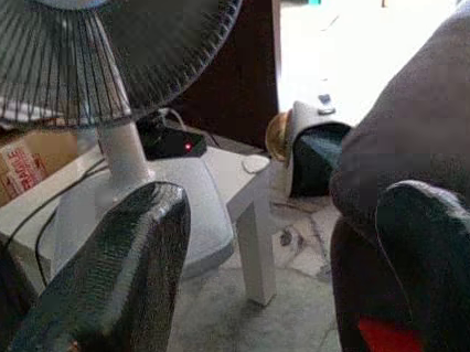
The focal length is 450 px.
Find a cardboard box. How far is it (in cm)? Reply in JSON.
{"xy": [14, 162], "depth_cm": 80.1}
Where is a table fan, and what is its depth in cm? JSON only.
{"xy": [51, 17], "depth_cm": 34.3}
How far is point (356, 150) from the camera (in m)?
0.402
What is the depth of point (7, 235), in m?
0.693
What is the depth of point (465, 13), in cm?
67.5
